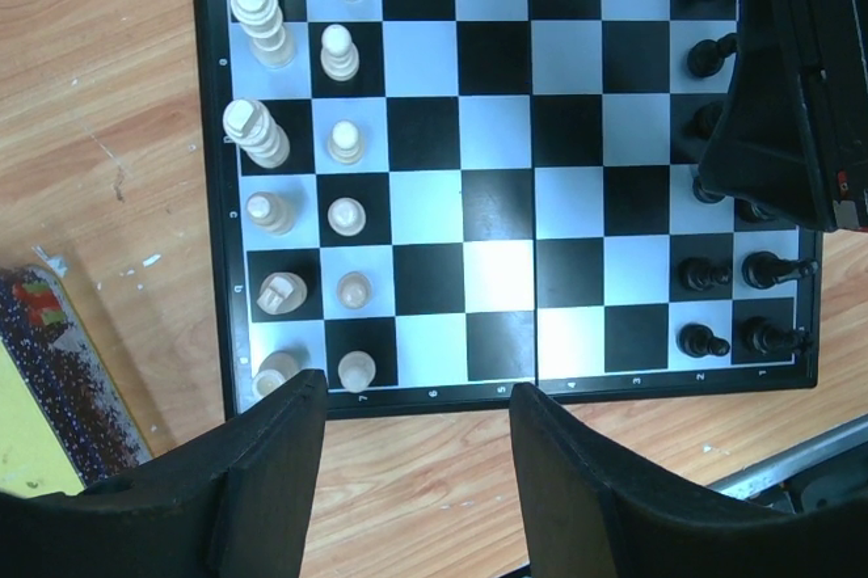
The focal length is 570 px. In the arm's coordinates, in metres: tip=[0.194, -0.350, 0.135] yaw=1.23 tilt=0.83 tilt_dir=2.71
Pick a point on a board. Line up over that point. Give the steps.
Board: pixel (522, 101)
Where the gripper would land: (394, 349)
Offset right in the image ~ 0.053 m
Offset up in the image ~ 0.110 m
Image right, in the arm's axes = (cos(yaw), sin(yaw)) = (cos(1.23), sin(1.23)) = (0.334, 0.942)
Image up, in the arm's axes = (-sin(yaw), cos(yaw)) = (-0.942, 0.334)
Move = offset right * image right + offset up * image up = 0.053 * (0.334, 0.942) + 0.110 * (-0.942, 0.334) = (-0.086, 0.087) m
Goal = tip + move = (0.194, -0.350) + (-0.086, 0.087) = (0.108, -0.263) m
Distance to move = sqrt((-0.086)**2 + 0.087**2) = 0.122 m
Lined up before moving (within 0.02 m)? 0.122 >= 0.02, so no
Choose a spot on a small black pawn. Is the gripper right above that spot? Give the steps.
Small black pawn: pixel (704, 274)
Where the gripper would land: (394, 349)
Offset right in the image ~ 0.140 m
Offset up in the image ~ 0.036 m
Image right, in the arm's axes = (cos(yaw), sin(yaw)) = (cos(1.23), sin(1.23)) = (0.334, 0.942)
Image up, in the arm's axes = (-sin(yaw), cos(yaw)) = (-0.942, 0.334)
Move = offset right * image right + offset up * image up = 0.140 * (0.334, 0.942) + 0.036 * (-0.942, 0.334) = (0.013, 0.144) m
Goal = tip + move = (0.194, -0.350) + (0.013, 0.144) = (0.207, -0.206) m
Distance to move = sqrt(0.013**2 + 0.144**2) = 0.145 m
Lined up (within 0.02 m)? 0.145 >= 0.02, so no
